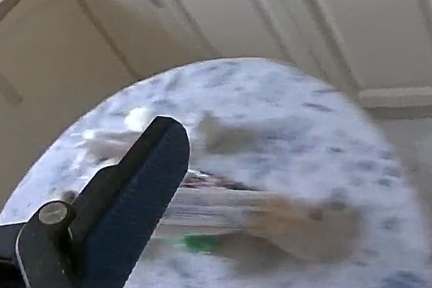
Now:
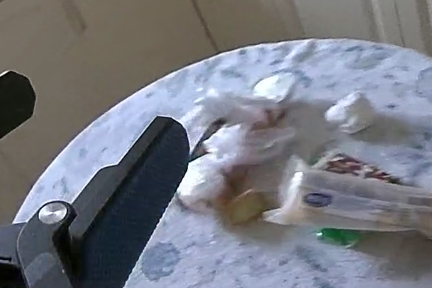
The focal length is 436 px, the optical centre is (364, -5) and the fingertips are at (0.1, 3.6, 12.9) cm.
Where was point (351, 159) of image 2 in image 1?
[204, 172]
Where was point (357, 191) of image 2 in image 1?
[195, 201]
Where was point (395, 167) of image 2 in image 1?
[241, 174]
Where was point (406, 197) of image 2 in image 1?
[234, 200]
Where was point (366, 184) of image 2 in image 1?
[202, 193]
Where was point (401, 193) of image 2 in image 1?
[230, 197]
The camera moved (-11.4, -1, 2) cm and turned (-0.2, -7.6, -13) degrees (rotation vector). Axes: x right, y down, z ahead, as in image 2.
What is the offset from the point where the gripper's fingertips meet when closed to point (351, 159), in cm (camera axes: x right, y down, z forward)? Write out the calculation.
Match in image 1: (204, 172)
Lens distortion: too large to triangulate
Estimated depth ≈ 33.7 cm
Right of the camera ≈ -1.0 cm
Down from the camera ≈ 13.4 cm
Offset = (right, down, depth) - fingertips = (-1.0, 13.4, 33.7) - (0.1, 3.6, 12.9) = (-1.1, 9.8, 20.8) cm
Would closing now pinch that exact spot? no
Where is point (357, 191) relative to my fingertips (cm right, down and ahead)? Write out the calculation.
Match in image 1: (195, 201)
Lens distortion: too large to triangulate
Estimated depth ≈ 26.7 cm
Right of the camera ≈ -0.4 cm
Down from the camera ≈ 13.0 cm
Offset = (right, down, depth) - fingertips = (-0.4, 13.0, 26.7) - (0.1, 3.6, 12.9) = (-0.5, 9.4, 13.8) cm
Would closing now pinch that exact spot? no
